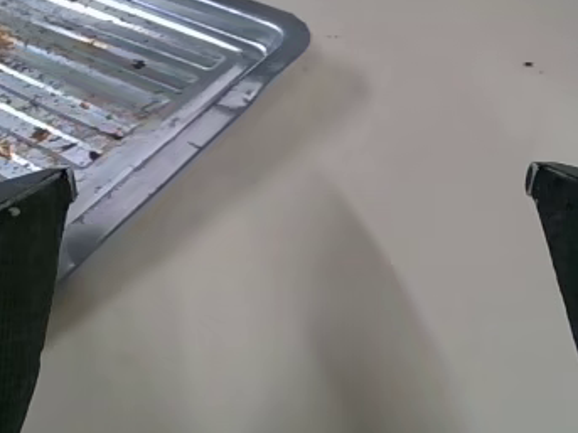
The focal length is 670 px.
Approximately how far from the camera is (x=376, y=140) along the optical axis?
180mm

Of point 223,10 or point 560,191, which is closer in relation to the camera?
point 560,191

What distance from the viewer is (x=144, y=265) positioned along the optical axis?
0.465 feet

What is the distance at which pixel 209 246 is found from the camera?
147mm

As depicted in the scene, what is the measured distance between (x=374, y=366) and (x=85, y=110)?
99mm

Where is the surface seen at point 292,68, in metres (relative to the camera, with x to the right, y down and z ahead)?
(0.001, -0.046, 0.202)

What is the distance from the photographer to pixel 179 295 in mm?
137

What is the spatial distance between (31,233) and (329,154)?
0.334 feet

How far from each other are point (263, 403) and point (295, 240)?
0.041m

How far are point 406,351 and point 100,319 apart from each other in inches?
2.38

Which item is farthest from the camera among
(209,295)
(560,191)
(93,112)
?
(93,112)

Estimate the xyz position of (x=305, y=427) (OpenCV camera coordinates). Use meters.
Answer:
(0.003, 0.037, 0.120)

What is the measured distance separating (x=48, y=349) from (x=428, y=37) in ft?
0.524

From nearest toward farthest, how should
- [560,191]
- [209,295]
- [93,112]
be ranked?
[560,191], [209,295], [93,112]

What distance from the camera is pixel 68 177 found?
0.100 metres

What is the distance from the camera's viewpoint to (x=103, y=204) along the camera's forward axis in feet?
0.462

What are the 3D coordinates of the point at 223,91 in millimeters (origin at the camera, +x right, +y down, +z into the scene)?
(-18, -33, 173)

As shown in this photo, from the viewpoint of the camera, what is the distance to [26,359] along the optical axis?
0.082 meters

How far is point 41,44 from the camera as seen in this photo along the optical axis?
0.630 ft

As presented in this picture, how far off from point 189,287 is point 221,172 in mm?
37

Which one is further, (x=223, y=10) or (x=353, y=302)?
(x=223, y=10)

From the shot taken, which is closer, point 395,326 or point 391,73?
point 395,326

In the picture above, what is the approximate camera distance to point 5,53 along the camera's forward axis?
0.618 feet
